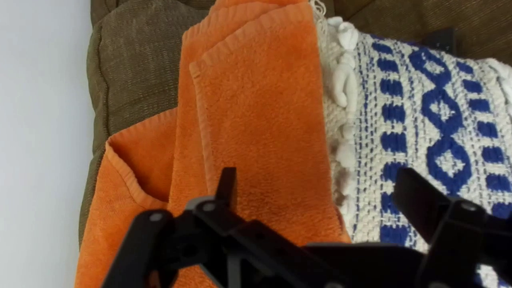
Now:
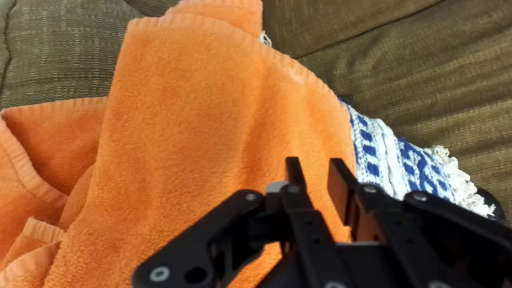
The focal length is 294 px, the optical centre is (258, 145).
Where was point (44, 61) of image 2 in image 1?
[130, 84]
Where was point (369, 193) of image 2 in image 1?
on the gripper
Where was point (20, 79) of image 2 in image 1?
[118, 104]
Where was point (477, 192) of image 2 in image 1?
out of view
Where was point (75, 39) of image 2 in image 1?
[148, 57]
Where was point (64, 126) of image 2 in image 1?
[154, 141]
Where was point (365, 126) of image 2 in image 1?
[467, 73]
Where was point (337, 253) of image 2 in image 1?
on the gripper
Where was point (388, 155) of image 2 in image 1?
[506, 105]
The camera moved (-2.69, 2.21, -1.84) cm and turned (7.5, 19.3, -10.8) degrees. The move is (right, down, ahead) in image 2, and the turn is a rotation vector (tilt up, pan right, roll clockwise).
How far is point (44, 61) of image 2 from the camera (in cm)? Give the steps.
In image 1: (130, 84)
Lens distortion: small
With the camera's turn undone = (130, 84) rotated by (-7.5, -19.3, 10.8) degrees = (7, 76)
Parallax in x = 7 - 44 = -37 px
Pixels from centre = 7 - 258 = -251 px
Depth = (focal length * move right - pixels from centre * move ahead) / parallax = (294 * (-2.69) - (-251) * (-1.84)) / (-37) = (-790.86 - 461.84) / (-37) = -1252.7 / (-37) = 33.9 cm
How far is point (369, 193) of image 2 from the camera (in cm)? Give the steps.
In image 1: it moves with the camera, so can't triangulate
Estimated depth: about 12.4 cm
